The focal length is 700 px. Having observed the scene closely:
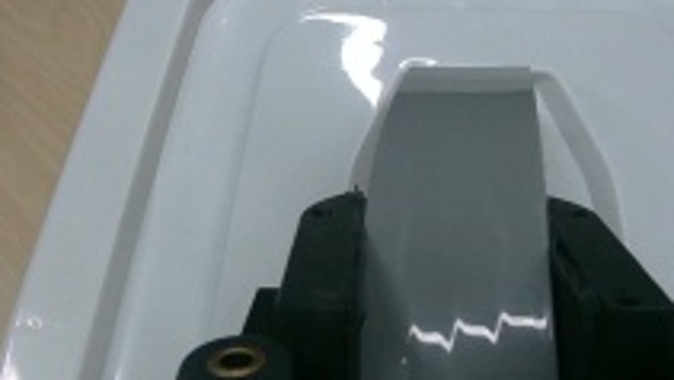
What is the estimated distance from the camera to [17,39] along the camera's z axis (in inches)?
15.78

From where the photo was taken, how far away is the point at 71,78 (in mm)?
381

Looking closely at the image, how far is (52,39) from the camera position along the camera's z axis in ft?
1.309

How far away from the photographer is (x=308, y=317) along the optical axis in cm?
7.5

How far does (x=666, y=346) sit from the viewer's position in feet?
0.234

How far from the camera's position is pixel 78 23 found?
0.405m
